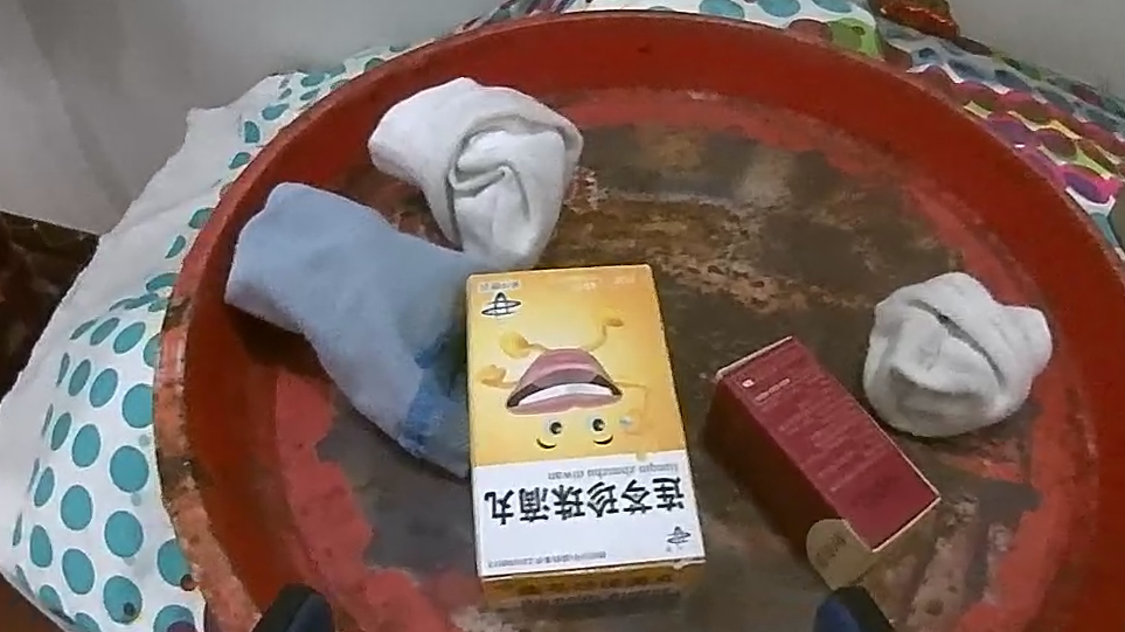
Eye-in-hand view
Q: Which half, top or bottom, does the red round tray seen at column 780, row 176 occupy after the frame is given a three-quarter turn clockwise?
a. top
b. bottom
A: a. top
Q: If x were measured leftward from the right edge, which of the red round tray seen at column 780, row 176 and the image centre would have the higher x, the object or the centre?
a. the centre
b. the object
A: a. the centre
